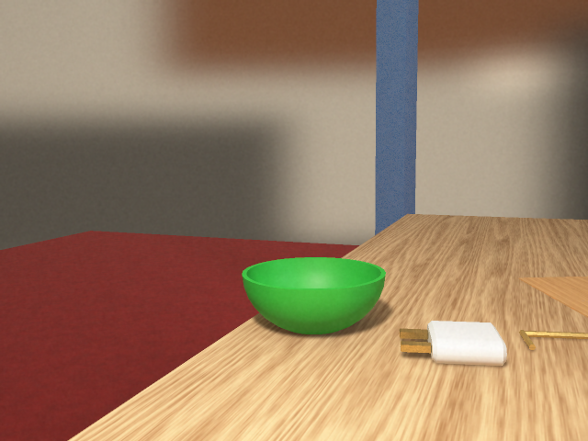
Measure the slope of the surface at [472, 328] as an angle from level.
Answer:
0 deg.
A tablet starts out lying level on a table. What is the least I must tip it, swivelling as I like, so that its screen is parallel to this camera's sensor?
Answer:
82 deg.
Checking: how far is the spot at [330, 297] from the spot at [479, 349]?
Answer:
3.4 inches.
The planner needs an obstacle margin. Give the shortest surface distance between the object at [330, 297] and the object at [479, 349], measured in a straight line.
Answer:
0.9 inches.
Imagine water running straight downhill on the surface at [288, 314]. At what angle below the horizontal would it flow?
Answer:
60 deg.
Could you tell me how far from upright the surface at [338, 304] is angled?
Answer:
18 deg.
